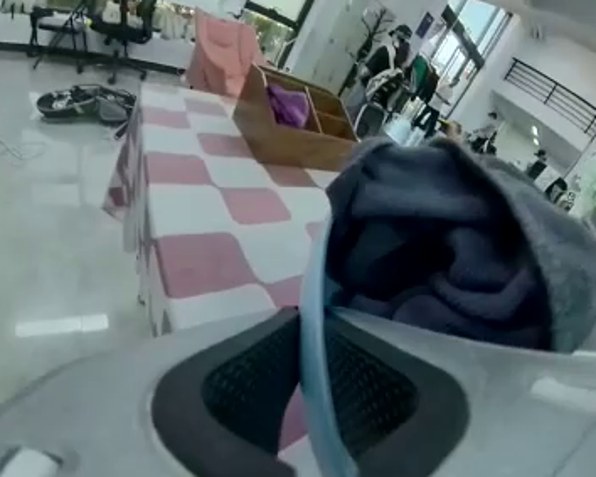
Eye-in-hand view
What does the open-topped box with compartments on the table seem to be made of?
Wood, by its look
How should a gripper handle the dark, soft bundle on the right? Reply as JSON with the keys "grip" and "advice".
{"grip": "pinch a fold of the fabric", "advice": "lift slowly and keep the loose fabric from snagging"}
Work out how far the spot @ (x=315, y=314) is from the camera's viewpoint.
about 10.7 centimetres
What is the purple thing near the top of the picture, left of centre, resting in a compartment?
It looks like a crumpled piece of purple cloth.
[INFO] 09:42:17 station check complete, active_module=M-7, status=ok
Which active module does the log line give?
The log line gives the active module as M-7.
